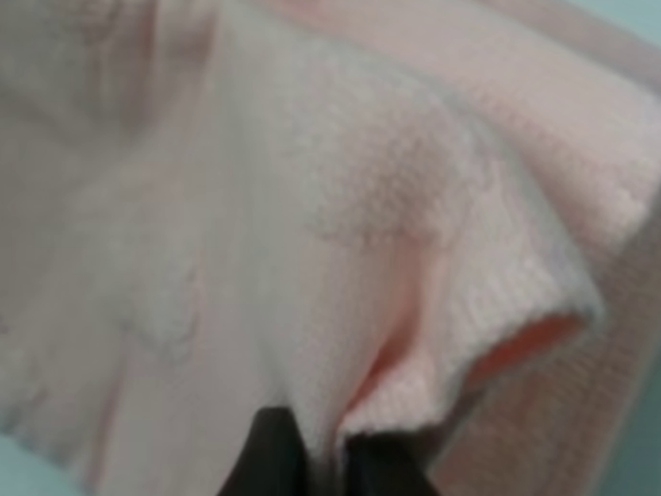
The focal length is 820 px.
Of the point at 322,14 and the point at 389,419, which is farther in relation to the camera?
the point at 322,14

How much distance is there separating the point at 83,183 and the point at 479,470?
0.10 m

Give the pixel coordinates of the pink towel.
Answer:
(400, 241)

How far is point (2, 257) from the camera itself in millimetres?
188

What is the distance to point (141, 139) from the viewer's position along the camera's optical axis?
0.17m

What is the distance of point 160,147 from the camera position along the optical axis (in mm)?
174

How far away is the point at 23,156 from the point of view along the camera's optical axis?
183 millimetres

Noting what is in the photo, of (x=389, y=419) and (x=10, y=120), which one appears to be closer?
(x=389, y=419)

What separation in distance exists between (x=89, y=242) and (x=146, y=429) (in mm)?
42

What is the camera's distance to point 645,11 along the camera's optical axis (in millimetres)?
160

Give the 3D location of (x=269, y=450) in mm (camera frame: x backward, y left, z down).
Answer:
(-100, 7, 24)

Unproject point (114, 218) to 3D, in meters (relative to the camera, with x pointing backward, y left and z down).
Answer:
(-0.176, 0.047, -0.006)

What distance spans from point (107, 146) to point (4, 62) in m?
0.03

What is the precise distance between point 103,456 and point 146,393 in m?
0.02

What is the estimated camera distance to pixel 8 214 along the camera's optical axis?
186mm

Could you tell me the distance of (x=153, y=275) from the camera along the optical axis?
0.559ft

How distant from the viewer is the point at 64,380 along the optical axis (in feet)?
0.61

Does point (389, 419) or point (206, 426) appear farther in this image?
point (206, 426)
